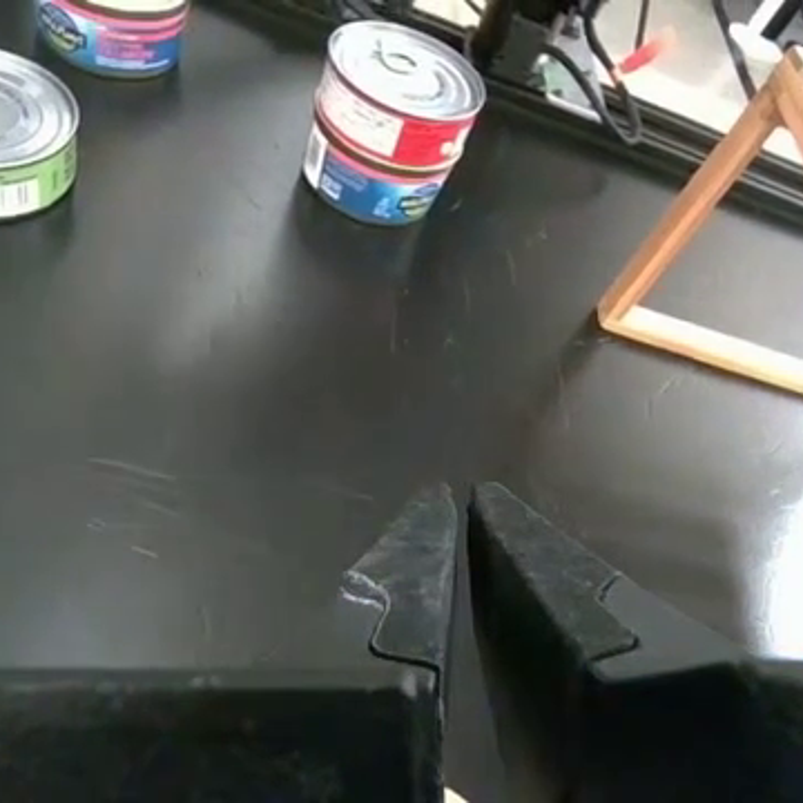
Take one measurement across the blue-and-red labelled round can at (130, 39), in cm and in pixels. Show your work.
True span ≈ 7.4 cm
Opposite edges: (43, 39), (179, 39)
Span in the image = 179 − 43 = 136 px
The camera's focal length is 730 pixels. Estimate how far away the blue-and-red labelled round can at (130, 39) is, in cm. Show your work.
Depth = focal length × true span / span in the image = 730 × 7.4 / 136 = 39.7 cm
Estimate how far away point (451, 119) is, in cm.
36.7
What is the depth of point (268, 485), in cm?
29.2
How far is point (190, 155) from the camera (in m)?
0.399
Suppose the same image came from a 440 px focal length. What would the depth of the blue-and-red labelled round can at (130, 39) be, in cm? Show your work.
Depth = focal length × true span / span in the image = 440 × 7.4 / 136 = 23.9 cm
